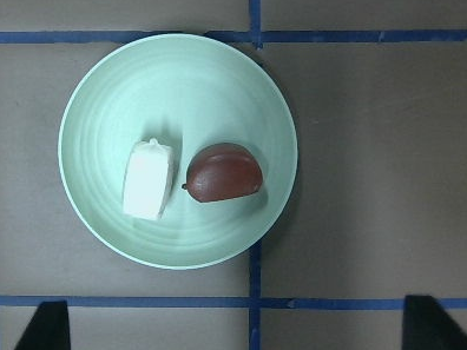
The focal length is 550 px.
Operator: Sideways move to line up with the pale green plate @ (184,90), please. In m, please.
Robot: Left 0.019 metres
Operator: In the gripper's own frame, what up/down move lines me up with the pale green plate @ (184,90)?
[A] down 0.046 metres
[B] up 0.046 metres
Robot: [B]
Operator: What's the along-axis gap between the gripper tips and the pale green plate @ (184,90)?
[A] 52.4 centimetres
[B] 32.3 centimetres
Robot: [B]
